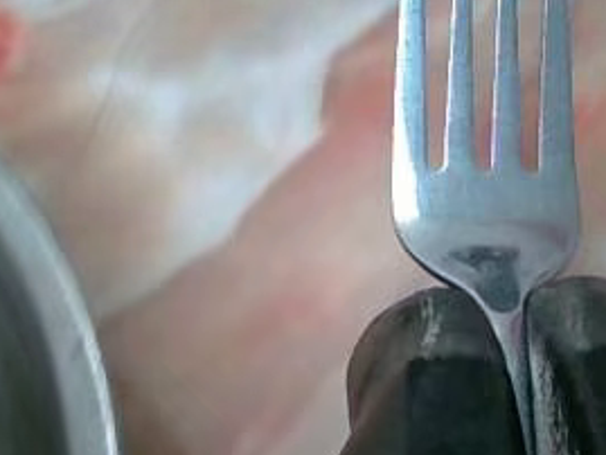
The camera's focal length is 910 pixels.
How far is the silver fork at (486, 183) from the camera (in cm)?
13.5
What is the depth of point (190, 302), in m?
0.139
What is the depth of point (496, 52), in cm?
15.2
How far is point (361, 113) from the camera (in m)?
0.158
